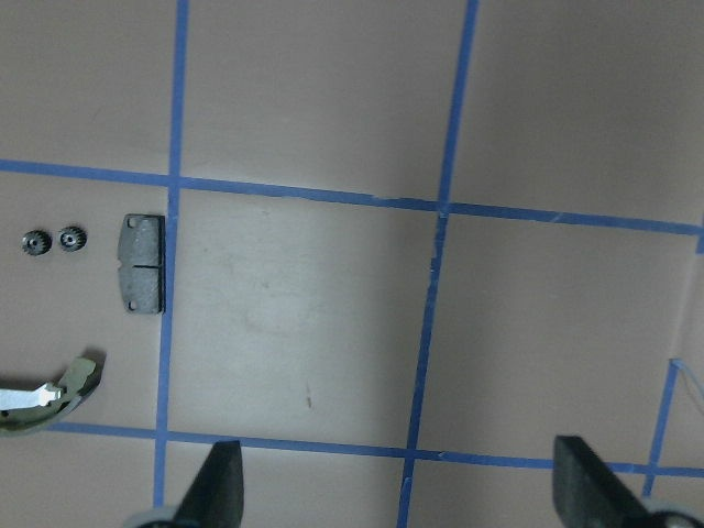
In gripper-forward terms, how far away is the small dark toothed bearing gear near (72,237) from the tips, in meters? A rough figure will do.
0.32 m

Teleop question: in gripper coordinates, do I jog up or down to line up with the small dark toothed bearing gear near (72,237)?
up

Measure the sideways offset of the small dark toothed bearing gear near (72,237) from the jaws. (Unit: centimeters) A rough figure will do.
27 cm left

